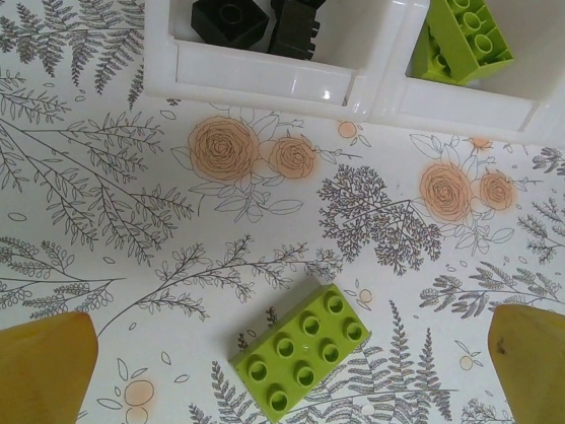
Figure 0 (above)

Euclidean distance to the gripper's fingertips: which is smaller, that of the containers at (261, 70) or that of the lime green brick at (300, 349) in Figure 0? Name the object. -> The lime green brick.
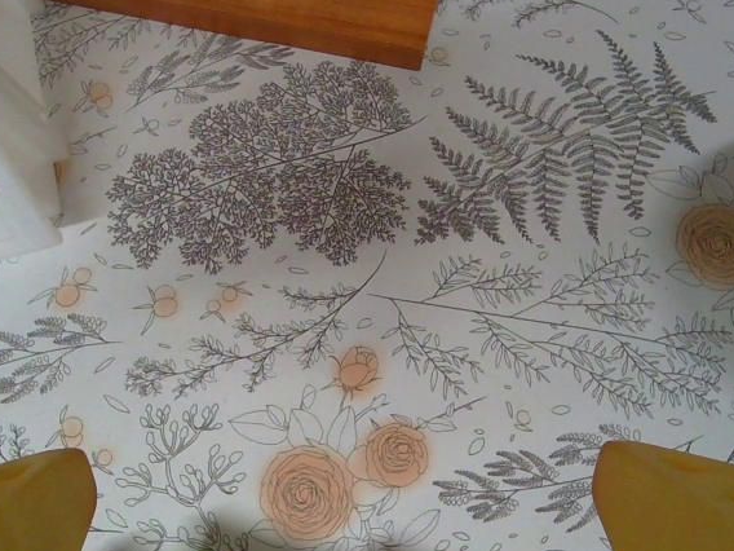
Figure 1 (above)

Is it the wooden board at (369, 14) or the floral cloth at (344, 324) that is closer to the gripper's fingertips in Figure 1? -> The floral cloth.
